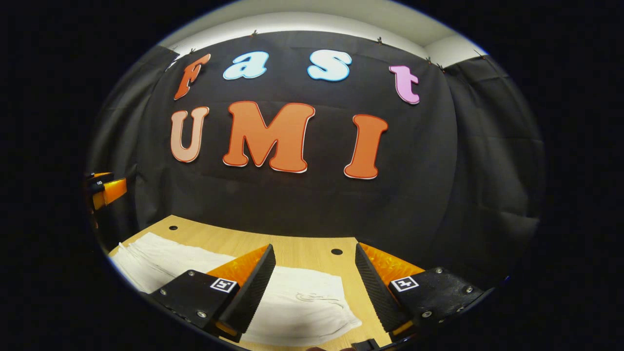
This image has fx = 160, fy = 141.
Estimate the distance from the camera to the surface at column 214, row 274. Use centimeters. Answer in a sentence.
Measured from the camera, the surface at column 214, row 274 is 7.4 centimetres away.
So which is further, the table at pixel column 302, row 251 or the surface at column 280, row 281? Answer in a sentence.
Comparing how far the table at pixel column 302, row 251 and the surface at column 280, row 281 are from the camera, the farther is the table at pixel column 302, row 251.
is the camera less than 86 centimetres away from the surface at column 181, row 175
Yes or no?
Yes.
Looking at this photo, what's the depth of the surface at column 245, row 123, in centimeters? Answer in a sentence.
The surface at column 245, row 123 lies at roughly 56.5 centimetres from the camera.
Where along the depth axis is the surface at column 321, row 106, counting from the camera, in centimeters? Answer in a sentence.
The distance from the camera to the surface at column 321, row 106 is 58.2 centimetres.
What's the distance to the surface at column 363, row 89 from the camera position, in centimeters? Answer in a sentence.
In this image, the depth of the surface at column 363, row 89 is roughly 58.3 centimetres.
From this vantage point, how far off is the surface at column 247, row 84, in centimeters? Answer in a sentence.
From the viewpoint of this photo, the surface at column 247, row 84 is 53.3 centimetres away.
